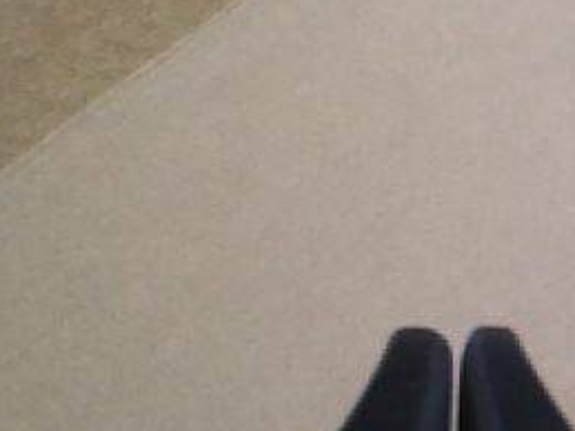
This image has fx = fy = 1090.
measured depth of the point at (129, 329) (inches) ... 12.3
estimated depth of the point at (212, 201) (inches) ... 13.2
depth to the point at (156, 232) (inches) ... 13.1
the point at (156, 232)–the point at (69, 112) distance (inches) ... 2.4
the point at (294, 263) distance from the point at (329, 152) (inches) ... 1.6
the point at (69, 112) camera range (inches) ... 14.4
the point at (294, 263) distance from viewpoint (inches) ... 12.5
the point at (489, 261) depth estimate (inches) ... 12.1
